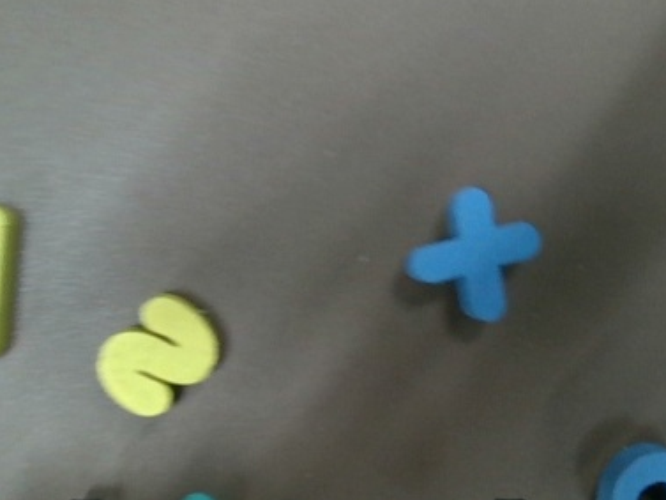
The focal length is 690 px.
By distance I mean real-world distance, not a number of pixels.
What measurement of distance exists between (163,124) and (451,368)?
0.282ft

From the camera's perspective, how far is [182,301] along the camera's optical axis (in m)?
0.151

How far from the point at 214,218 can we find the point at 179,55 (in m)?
0.037

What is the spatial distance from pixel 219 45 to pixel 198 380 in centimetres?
7.4

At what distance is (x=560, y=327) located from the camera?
0.163 metres

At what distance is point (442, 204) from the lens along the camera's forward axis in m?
0.159

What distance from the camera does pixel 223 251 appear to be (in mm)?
154

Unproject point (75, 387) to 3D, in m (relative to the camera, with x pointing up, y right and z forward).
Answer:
(-0.030, -0.057, 0.151)

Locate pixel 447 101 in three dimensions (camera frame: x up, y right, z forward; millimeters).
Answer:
(34, 27, 159)

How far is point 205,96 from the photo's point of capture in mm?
153

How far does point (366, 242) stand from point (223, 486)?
6.4cm

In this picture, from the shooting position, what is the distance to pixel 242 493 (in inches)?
6.10

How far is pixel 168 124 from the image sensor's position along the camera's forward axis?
0.499 feet

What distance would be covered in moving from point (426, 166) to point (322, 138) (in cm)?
2.5

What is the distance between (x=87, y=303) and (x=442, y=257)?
0.079 meters

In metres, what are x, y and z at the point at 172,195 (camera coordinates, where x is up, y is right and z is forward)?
(0.012, -0.036, 0.152)

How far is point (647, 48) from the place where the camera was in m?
0.165

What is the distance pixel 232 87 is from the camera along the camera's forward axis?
154 mm
